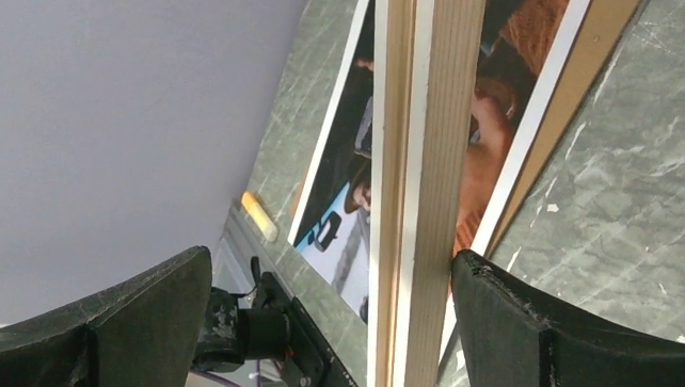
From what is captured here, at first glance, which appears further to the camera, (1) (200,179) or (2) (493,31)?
(1) (200,179)

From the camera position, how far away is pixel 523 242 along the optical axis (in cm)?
34.3

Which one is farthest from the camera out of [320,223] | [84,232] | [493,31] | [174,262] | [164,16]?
[84,232]

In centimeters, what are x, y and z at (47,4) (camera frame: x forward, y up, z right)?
(57.6, 23.4, -36.6)

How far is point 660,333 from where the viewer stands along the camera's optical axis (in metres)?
0.262

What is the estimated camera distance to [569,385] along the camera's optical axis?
70 mm

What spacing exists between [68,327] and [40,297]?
30.88 inches

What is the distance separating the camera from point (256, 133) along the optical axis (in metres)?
0.775

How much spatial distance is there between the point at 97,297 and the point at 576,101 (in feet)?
1.055

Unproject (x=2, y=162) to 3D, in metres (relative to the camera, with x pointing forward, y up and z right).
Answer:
(0.623, 0.041, -0.458)

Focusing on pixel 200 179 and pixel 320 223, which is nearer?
pixel 320 223

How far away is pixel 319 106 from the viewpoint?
62.3cm

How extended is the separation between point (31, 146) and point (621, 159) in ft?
2.275

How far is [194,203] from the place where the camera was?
0.781 m

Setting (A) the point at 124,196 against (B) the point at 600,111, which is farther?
(A) the point at 124,196

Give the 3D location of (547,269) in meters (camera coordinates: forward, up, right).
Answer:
(0.324, -0.054, 0.145)

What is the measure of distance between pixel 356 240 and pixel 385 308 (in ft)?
1.139

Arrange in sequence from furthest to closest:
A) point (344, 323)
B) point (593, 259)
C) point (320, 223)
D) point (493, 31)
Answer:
1. point (320, 223)
2. point (344, 323)
3. point (493, 31)
4. point (593, 259)

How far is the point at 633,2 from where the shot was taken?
0.298 metres

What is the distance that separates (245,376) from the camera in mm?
676

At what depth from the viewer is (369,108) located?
52.1cm

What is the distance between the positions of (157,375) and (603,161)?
0.978 ft

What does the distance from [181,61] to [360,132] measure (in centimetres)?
31.6
